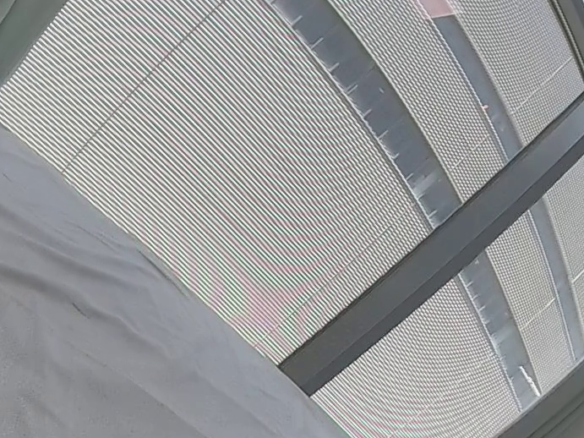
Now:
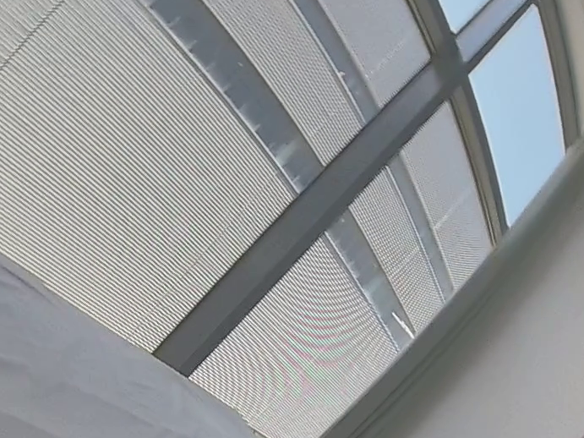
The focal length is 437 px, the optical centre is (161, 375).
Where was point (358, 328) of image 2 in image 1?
[482, 379]
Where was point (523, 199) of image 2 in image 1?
out of view
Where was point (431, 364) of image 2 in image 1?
[562, 422]
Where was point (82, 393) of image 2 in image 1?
[211, 387]
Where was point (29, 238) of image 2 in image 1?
[170, 233]
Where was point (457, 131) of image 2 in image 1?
out of view
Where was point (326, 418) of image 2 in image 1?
out of view
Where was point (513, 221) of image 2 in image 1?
out of view
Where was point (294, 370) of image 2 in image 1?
[419, 407]
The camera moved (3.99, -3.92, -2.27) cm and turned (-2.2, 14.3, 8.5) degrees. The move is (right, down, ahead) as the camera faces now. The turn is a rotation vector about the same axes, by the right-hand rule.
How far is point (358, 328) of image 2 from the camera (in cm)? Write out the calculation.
In image 1: (482, 379)
Lens distortion: too large to triangulate
Depth ≈ 182.7 cm
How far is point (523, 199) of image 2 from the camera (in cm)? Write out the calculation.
In image 1: out of view, so can't triangulate
Depth ≈ 181.2 cm
